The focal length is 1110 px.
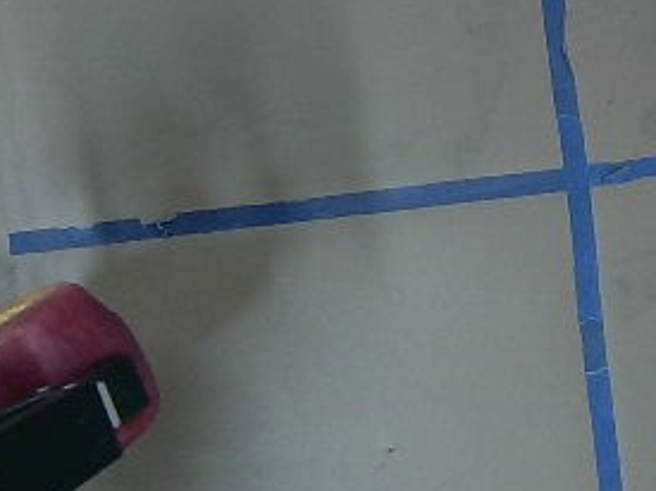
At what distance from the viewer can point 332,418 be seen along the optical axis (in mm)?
494

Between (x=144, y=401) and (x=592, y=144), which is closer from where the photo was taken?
(x=144, y=401)

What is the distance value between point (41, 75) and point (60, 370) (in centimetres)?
14.3

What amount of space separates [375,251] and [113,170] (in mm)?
120

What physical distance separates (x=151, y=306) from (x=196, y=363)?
0.03 meters

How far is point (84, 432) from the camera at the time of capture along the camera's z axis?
1.290ft

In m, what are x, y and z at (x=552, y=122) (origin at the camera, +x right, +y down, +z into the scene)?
(0.094, -0.052, 0.460)

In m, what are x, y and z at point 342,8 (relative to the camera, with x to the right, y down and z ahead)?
(0.006, -0.101, 0.469)

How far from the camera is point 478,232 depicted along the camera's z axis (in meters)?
0.47

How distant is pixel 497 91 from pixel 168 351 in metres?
0.18

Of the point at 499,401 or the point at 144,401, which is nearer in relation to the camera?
the point at 144,401

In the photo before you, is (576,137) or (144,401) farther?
(576,137)

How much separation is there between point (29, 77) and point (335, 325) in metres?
0.17

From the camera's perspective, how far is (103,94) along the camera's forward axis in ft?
1.62

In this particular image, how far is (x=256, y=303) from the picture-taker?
1.618ft

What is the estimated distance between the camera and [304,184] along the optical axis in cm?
48.2

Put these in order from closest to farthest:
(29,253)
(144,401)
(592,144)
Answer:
(144,401)
(592,144)
(29,253)

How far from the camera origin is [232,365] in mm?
499

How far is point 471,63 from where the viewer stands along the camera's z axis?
1.518ft

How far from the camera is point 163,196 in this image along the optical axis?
0.49m

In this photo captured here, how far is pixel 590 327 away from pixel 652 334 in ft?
0.09

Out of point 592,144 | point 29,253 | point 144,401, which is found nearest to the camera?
point 144,401

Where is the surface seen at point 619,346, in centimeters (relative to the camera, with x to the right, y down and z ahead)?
(12.4, 4.4, 46.7)
